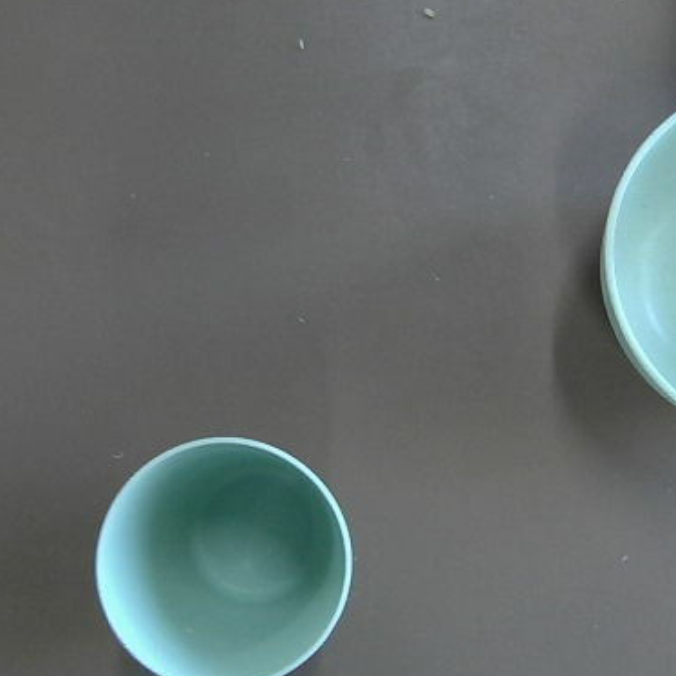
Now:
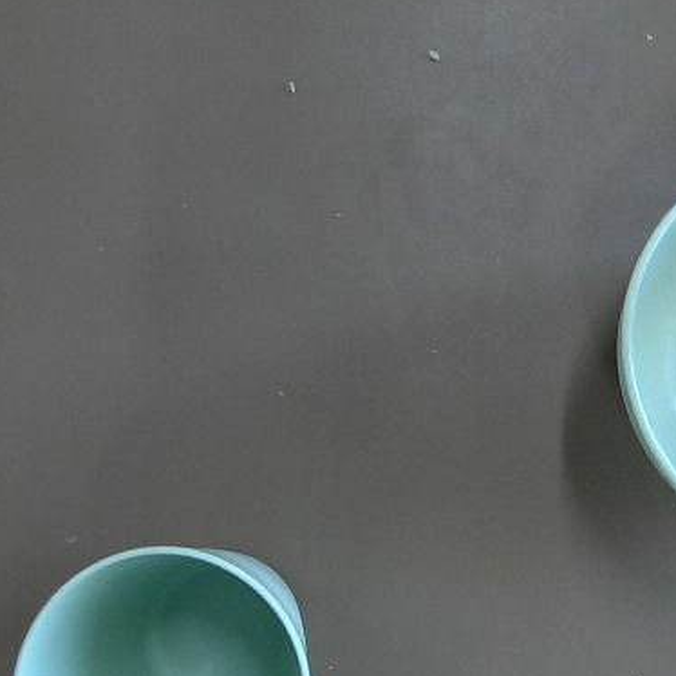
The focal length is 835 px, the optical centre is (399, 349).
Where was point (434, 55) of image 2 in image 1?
[429, 12]
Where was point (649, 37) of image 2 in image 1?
out of view
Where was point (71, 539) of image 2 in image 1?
[119, 454]
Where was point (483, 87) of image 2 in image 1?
[473, 41]
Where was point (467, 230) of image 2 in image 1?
[463, 170]
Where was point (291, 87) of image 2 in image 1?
[301, 44]
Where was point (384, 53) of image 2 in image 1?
[383, 11]
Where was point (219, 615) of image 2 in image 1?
[255, 516]
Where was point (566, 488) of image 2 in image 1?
[557, 396]
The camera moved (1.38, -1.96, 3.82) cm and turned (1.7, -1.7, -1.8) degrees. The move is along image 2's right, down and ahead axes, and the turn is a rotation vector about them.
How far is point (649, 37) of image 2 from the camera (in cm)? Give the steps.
In image 1: out of view, so can't triangulate
Estimated depth ≈ 33.1 cm
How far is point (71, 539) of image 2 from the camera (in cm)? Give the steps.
In image 1: (119, 454)
Lens distortion: small
Without the rotation = (119, 454) rotated by (-1.7, 1.7, 1.8) degrees = (142, 470)
Shift in x = 142 - 71 = 71 px
Pixels from centre = 142 - 399 = -257 px
Depth = (focal length × move right - pixels from centre × move ahead) / shift = (835 × 1.38 - (-257) × 3.82) / 71 = (1152.3 - (-981.74)) / 71 = 2134.04 / 71 = 30.1 cm
